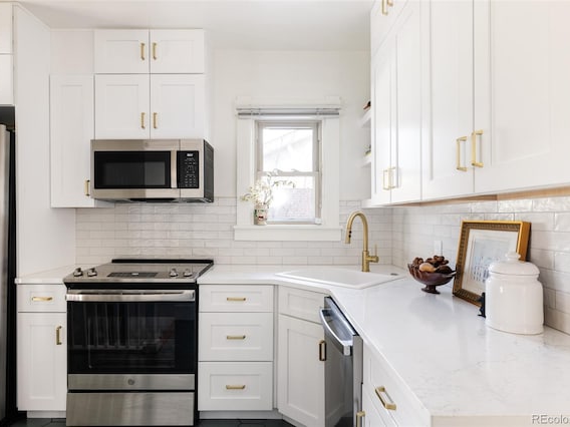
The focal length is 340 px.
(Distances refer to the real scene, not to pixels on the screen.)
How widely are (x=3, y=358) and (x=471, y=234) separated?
263 centimetres

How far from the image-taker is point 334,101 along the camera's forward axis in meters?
2.62

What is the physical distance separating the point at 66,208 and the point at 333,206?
79.9 inches

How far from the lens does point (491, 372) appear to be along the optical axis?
80 cm

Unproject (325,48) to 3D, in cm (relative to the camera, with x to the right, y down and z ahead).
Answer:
(31, -126, 258)

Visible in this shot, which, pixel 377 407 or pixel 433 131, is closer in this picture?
pixel 377 407

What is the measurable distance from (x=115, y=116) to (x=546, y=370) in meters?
2.53

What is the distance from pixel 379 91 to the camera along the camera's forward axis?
192 centimetres

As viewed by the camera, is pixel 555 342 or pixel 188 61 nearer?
pixel 555 342

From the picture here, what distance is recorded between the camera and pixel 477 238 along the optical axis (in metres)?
1.48

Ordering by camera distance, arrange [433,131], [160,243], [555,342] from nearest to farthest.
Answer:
[555,342] → [433,131] → [160,243]

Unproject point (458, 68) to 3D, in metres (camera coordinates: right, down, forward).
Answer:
(0.57, -0.48, 1.12)

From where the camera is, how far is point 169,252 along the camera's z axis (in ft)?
8.51

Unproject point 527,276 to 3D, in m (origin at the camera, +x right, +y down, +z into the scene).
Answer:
(0.75, 0.19, 1.06)

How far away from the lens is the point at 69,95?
2.28 m

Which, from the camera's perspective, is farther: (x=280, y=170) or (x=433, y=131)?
(x=280, y=170)

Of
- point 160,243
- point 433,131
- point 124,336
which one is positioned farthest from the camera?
point 160,243

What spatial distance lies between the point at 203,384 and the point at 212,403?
13cm

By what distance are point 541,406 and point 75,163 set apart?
2.63m

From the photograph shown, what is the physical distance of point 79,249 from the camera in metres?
2.57

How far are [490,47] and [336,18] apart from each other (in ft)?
4.78

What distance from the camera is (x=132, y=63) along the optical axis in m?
2.27

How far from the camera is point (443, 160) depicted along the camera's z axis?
1213 mm
